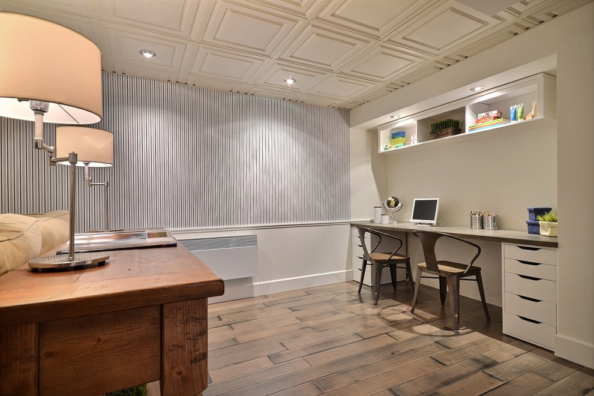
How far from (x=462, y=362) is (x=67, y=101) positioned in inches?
102

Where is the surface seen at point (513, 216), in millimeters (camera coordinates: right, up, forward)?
(2204, -192, 3176)

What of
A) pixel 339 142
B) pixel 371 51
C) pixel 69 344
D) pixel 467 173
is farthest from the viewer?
pixel 339 142

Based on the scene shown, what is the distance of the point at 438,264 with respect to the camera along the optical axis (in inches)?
121

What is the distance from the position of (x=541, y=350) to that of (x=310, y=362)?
1.72m

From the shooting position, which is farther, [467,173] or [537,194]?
[467,173]

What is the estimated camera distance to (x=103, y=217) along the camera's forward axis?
313cm

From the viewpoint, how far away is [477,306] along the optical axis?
129 inches

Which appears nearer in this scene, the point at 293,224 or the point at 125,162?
the point at 125,162

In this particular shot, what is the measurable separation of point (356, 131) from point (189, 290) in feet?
13.9

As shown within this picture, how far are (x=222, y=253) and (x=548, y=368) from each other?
9.78ft

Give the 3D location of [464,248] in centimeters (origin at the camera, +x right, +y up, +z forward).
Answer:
(197, -59, 368)

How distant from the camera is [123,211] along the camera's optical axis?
3.20 metres

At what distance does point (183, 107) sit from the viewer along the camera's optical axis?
11.6ft

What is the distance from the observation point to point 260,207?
3.94m

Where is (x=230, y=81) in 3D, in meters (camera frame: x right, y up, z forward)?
(-0.73, 1.28, 3.44)

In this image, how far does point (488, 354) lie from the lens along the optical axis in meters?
2.25

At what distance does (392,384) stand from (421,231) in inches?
55.3

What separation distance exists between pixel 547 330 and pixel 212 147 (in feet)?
11.5

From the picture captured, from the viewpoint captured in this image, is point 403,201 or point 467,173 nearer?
point 467,173

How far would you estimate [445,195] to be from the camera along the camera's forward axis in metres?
3.92

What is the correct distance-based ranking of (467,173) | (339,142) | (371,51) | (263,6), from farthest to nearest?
(339,142)
(467,173)
(371,51)
(263,6)

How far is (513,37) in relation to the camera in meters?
2.55
